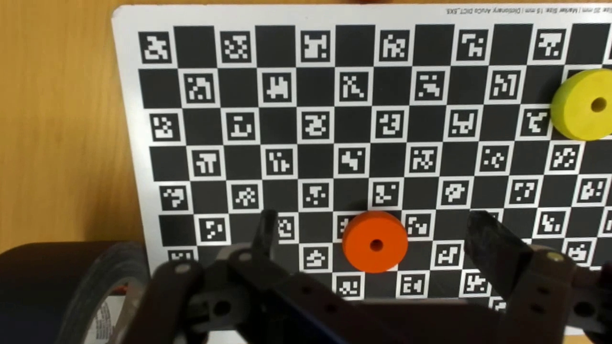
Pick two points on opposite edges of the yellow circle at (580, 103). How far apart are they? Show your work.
Real span ≈ 3.4 cm
Opposite edges: (580, 71), (580, 140)
Apparent span = 140 - 71 = 69 px
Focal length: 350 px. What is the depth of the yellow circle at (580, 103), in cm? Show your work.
Depth = focal length · real span / apparent span = 350 · 3.4 / 69 = 17.2 cm
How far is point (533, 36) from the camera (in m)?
0.177
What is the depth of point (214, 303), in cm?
11.1
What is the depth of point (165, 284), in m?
0.100
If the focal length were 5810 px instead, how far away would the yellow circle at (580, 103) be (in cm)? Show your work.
Depth = focal length · real span / apparent span = 5810 · 3.4 / 69 = 286.3 cm
